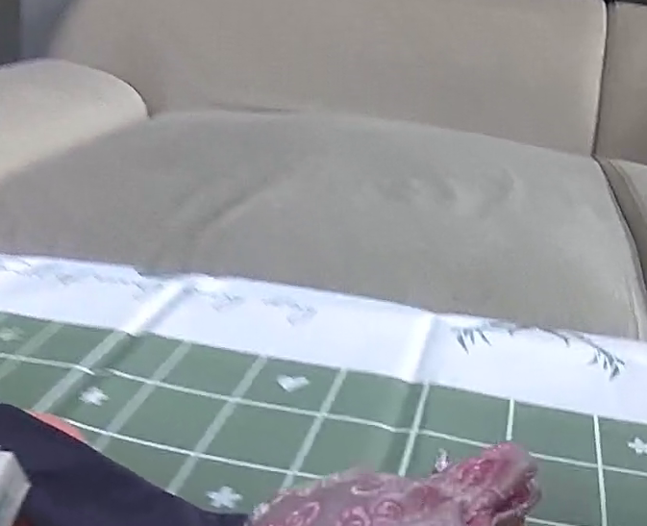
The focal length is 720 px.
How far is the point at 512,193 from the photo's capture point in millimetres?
698

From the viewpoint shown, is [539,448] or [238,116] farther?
[238,116]

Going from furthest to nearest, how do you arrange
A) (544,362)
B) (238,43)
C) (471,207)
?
(238,43) → (471,207) → (544,362)

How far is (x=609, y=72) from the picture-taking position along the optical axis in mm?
1046

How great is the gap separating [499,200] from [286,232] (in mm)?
220

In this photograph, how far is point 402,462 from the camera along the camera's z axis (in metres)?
0.317

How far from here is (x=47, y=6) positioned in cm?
146.5

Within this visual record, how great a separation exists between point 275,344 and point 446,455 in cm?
13.3

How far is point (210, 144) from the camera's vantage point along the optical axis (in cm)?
85.6

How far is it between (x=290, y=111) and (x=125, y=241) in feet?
2.032

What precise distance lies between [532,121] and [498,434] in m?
0.815

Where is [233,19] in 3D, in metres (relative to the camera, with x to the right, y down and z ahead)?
(-0.154, -0.414, 1.164)

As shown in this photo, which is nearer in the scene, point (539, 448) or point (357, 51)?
point (539, 448)

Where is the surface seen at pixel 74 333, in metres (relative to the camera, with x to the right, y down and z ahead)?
(-0.153, 0.038, 0.424)

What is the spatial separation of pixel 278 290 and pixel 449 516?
370mm

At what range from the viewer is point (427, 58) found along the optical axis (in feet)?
3.579

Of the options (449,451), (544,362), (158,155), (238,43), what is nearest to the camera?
(449,451)

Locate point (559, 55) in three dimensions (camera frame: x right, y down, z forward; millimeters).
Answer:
(355, -336, 1055)

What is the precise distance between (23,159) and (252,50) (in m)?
0.437

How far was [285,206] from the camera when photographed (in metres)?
0.640

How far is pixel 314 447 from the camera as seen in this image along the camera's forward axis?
12.84 inches

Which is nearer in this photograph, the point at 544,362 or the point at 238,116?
the point at 544,362

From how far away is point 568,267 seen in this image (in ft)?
1.870
